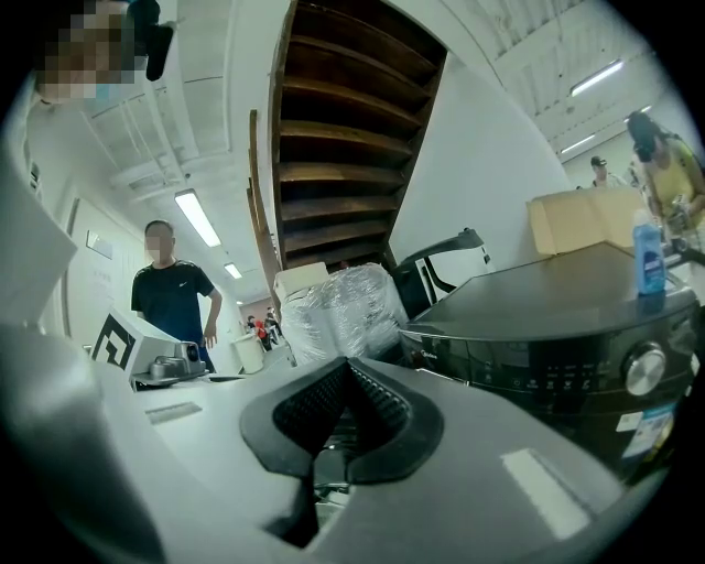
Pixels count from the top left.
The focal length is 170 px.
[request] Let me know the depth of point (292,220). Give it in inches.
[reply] around 43.5 inches
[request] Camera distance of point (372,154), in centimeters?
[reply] around 109.9 centimeters
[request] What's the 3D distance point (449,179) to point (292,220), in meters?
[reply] around 1.253 meters
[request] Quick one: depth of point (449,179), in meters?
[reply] around 1.089 meters
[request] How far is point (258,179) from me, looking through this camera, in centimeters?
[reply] around 111.4 centimeters
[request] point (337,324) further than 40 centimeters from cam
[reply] yes
